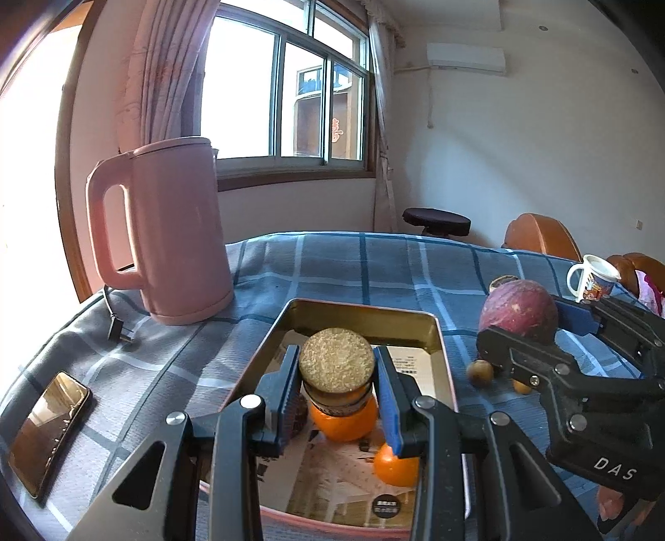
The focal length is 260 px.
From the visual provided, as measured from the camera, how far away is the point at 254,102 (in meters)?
1.10

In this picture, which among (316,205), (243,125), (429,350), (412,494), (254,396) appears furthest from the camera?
(316,205)

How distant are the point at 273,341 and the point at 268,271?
0.19 metres

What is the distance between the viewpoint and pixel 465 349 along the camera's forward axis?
256 millimetres

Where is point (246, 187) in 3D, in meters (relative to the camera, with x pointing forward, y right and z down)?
(1.165, -0.442, -0.498)

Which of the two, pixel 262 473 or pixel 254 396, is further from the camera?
pixel 262 473

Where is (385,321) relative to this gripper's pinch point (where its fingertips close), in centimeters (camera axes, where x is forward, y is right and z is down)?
(12.6, 5.2, 0.0)

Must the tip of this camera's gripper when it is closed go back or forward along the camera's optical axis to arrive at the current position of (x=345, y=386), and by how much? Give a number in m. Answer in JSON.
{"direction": "back", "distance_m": 0.032}

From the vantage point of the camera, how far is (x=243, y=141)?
1.15 metres

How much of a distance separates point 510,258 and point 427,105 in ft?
8.04

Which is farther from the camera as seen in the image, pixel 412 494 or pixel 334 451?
pixel 334 451

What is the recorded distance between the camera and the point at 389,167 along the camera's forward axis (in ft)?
7.54

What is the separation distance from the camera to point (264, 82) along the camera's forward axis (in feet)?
3.56

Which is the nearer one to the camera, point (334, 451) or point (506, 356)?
point (506, 356)

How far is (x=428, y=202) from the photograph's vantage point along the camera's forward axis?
2.44 metres

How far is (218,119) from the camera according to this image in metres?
0.96

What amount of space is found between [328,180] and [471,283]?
1573mm

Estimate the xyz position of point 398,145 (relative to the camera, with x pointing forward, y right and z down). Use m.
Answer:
(2.338, 0.674, -1.483)

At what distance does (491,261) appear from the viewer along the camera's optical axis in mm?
410

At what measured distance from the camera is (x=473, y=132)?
187.4 centimetres

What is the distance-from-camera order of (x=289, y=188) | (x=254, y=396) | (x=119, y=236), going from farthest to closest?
(x=289, y=188)
(x=119, y=236)
(x=254, y=396)

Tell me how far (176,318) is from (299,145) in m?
1.61

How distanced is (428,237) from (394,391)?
403 mm

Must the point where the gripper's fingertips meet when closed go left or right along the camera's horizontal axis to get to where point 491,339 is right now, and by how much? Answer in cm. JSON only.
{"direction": "right", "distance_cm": 7.4}

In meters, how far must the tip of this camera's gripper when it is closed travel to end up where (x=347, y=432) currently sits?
0.07

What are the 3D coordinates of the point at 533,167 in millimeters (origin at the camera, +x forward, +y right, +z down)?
(1672, 1880, -1136)

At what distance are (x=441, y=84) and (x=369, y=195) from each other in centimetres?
147.0
